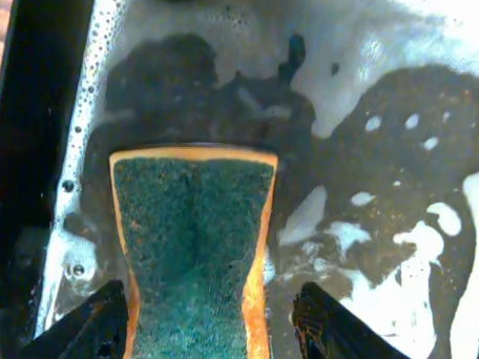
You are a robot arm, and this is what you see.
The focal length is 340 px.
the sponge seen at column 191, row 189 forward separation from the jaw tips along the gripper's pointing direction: 0.7 inches
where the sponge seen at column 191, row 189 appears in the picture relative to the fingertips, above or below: above
